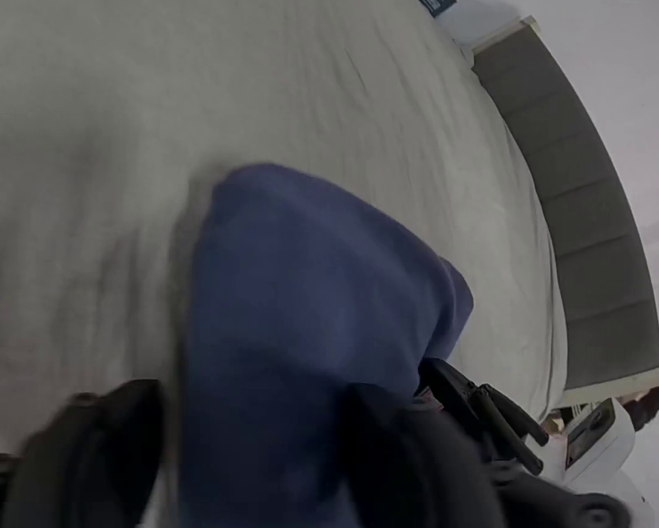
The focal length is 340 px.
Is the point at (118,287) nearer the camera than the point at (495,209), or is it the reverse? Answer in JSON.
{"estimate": "point at (118,287)"}

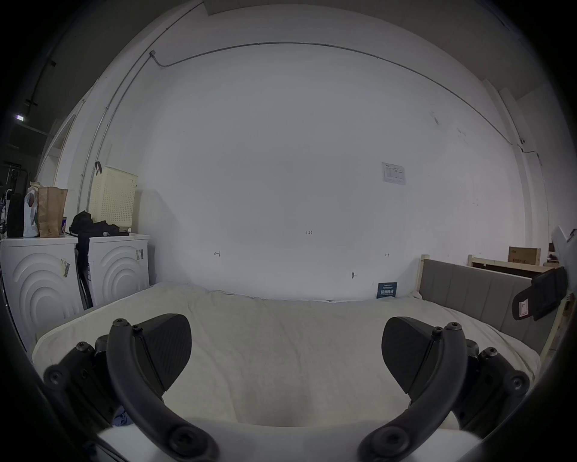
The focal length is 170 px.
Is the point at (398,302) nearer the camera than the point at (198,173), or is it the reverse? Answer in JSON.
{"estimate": "point at (398,302)"}

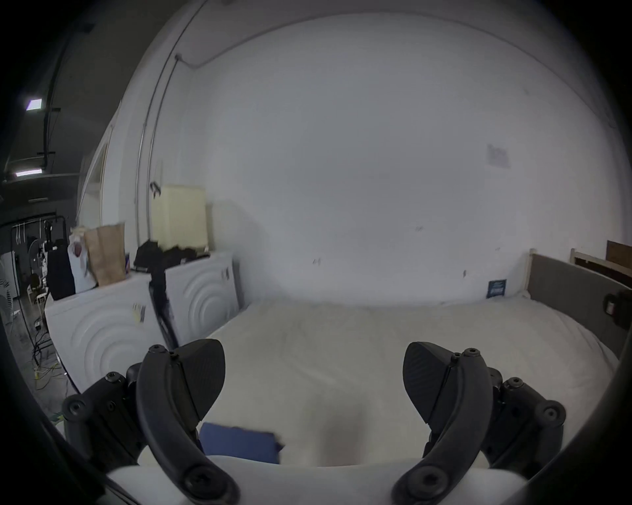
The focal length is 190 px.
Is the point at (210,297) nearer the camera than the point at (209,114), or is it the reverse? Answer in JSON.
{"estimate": "point at (210,297)"}

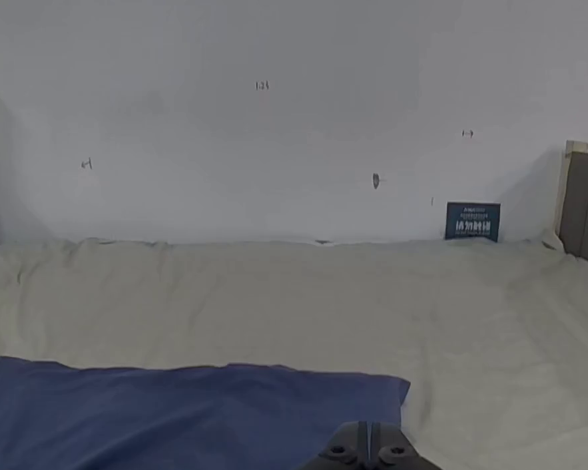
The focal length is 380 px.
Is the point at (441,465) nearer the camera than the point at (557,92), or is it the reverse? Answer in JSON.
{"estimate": "point at (441,465)"}

